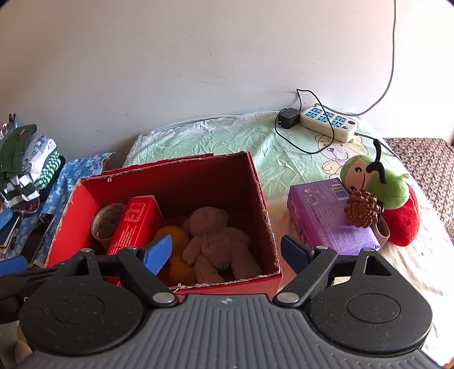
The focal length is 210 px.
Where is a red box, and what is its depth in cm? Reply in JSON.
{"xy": [183, 185], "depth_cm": 33.8}
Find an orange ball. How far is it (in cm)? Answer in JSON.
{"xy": [180, 238], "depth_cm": 30.7}
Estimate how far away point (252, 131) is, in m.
0.589
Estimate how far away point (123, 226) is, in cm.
28.1
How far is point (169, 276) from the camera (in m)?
0.301
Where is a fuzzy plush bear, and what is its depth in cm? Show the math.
Location: (218, 246)
Endpoints: (182, 258), (247, 235)
Apparent span = sqrt((247 - 182)**2 + (258 - 235)**2) = 69 px
True span ~ 10.3 cm
Depth = focal length * true span / apparent span = 210 * 10.3 / 69 = 31.3 cm
